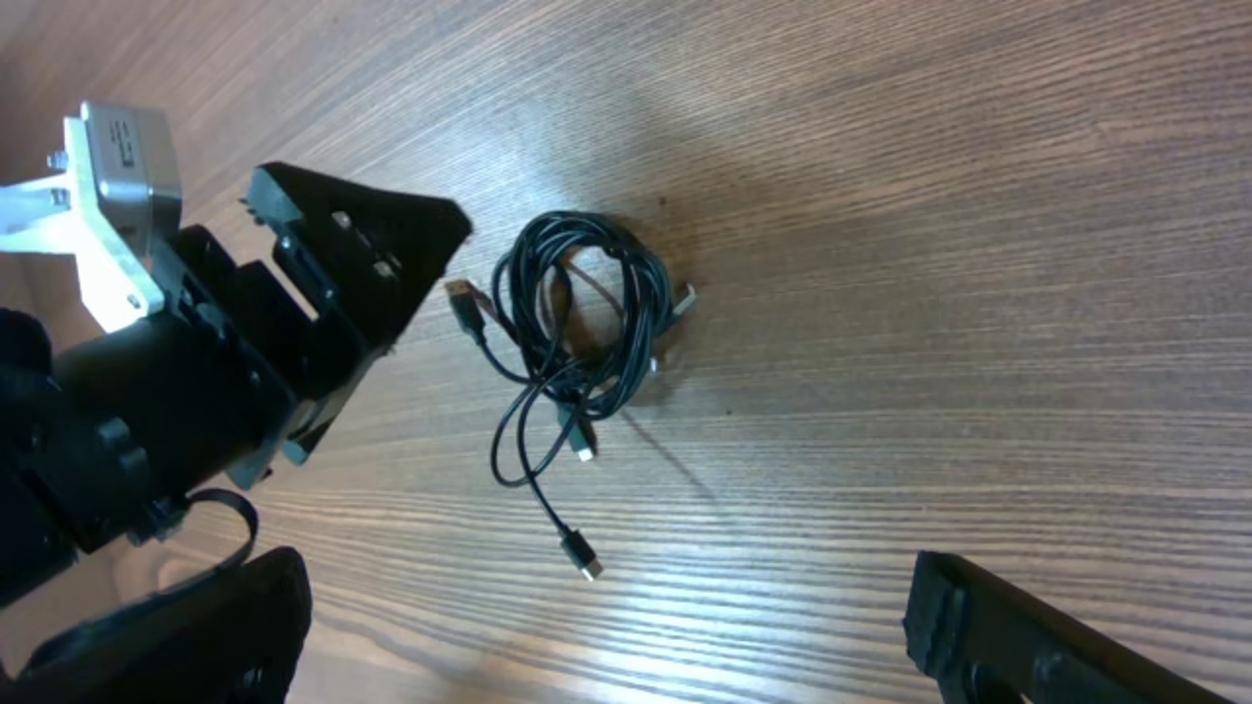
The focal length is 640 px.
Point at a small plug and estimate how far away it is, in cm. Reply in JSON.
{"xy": [576, 546], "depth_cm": 36.4}
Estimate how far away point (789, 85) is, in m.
0.270
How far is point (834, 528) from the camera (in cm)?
29.5
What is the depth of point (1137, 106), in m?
0.213
